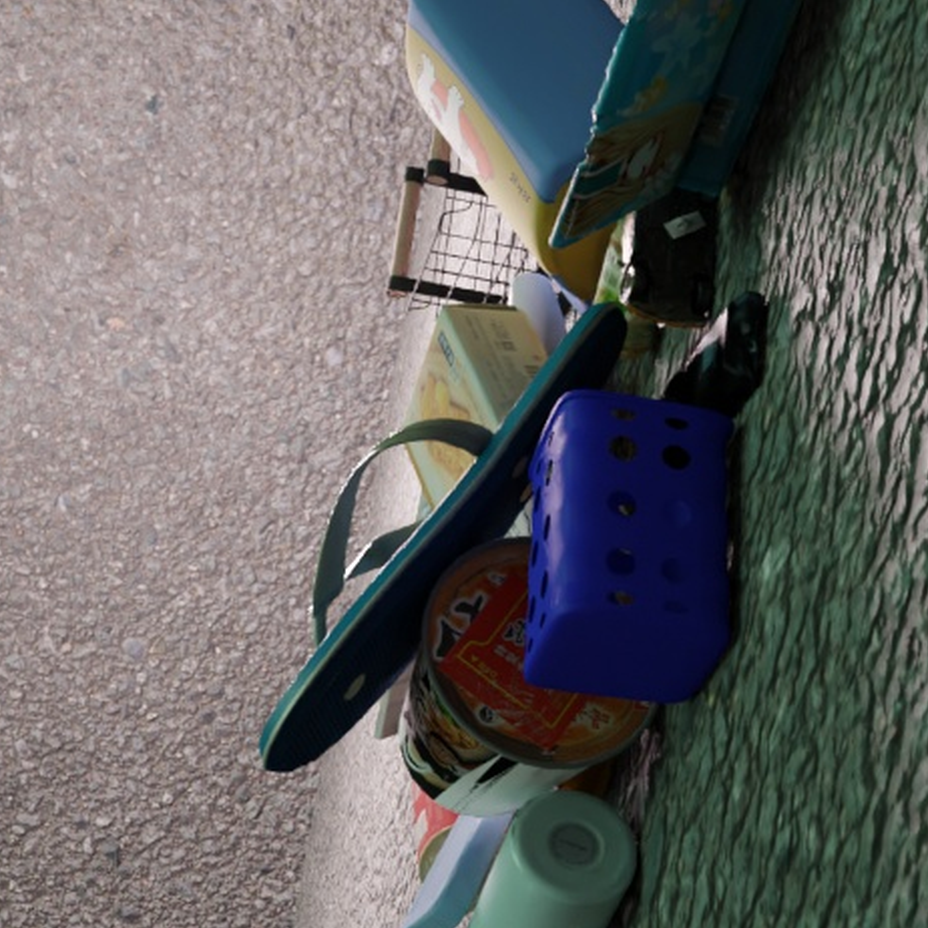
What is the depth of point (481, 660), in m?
0.878
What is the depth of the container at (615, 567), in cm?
83.8
